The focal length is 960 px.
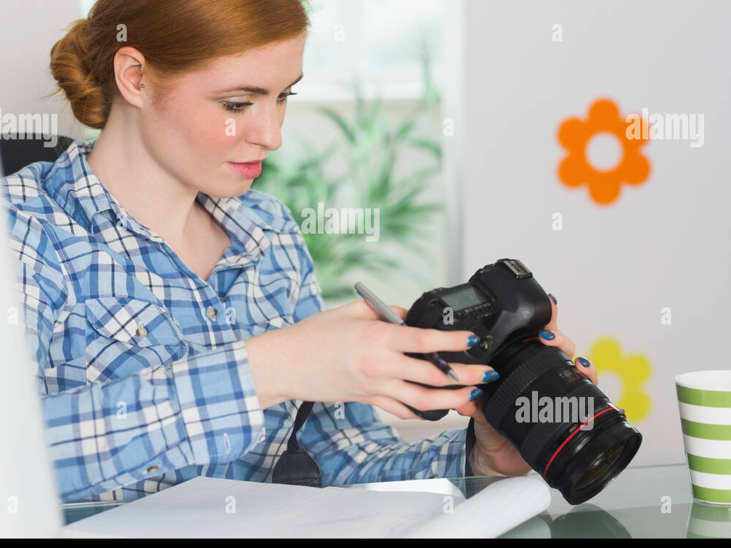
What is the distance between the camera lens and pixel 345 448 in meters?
1.20

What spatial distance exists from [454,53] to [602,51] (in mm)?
329

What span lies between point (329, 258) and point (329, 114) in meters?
0.39

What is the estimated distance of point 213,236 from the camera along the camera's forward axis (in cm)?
130

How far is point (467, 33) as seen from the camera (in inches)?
81.5

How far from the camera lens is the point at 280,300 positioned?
4.17 ft

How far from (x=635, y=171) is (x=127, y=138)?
4.36ft

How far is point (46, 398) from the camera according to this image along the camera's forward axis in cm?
88

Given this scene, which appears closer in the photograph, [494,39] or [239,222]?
[239,222]

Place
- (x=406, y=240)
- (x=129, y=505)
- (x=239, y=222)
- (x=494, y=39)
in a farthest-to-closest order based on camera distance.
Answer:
1. (x=406, y=240)
2. (x=494, y=39)
3. (x=239, y=222)
4. (x=129, y=505)

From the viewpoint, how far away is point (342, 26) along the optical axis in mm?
3360

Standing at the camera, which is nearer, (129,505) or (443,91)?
(129,505)

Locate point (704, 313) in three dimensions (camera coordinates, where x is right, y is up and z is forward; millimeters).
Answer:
(776, -91, 2222)

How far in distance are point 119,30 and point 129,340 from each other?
37cm

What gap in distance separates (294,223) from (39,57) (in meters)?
0.51

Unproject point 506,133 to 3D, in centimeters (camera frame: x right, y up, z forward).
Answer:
(31, 31, 211)

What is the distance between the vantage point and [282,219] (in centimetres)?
137

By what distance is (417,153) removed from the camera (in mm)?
3516

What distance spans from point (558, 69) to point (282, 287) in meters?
1.09

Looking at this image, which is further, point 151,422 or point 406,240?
point 406,240

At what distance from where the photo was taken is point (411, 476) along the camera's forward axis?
1.11m

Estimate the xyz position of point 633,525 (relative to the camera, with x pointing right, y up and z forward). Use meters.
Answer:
(0.21, -0.20, 0.77)

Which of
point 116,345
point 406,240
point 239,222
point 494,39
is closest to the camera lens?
point 116,345
